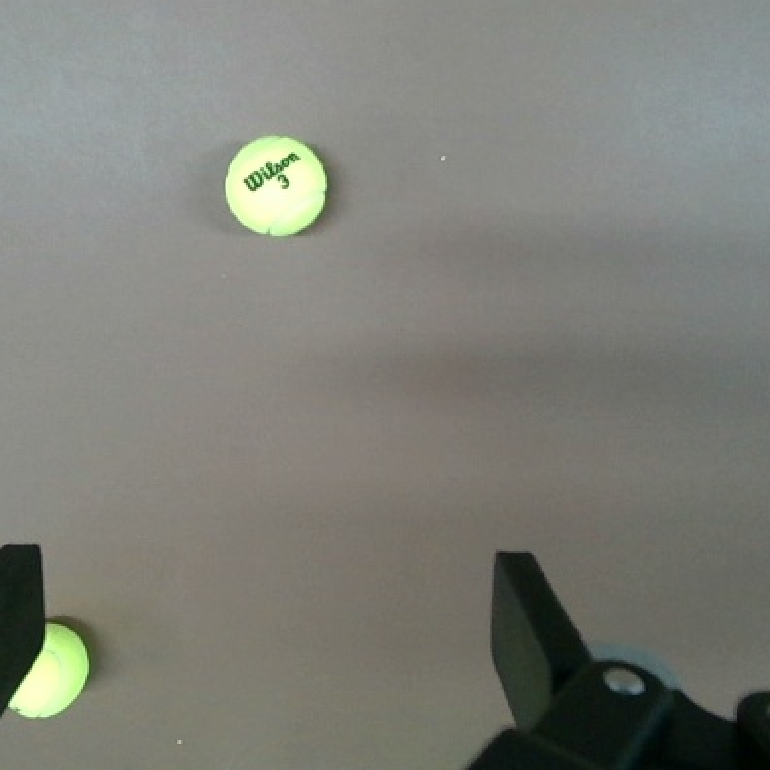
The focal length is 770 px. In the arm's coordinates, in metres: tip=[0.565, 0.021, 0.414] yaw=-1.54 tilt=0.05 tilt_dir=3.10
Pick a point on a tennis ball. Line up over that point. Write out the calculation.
Tennis ball: at (278, 184)
Spot straight below the gripper: (306, 311)
Offset right in the image ≈ -0.015 m
Offset up in the image ≈ 0.095 m
Image right, in the arm's axes = (cos(yaw), sin(yaw)) = (cos(-1.54), sin(-1.54)) = (0.031, -1.000)
Image up, in the arm's axes = (-sin(yaw), cos(yaw)) = (1.000, 0.031)
Move = offset right * image right + offset up * image up = -0.015 * (0.031, -1.000) + 0.095 * (1.000, 0.031) = (0.095, 0.018) m
New position = tip + move = (0.565, 0.021) + (0.095, 0.018) = (0.660, 0.039) m
Distance to move = sqrt(0.095^2 + 0.018^2) = 0.097 m
Already lined up (within 0.02 m)? 0.097 >= 0.02, so no
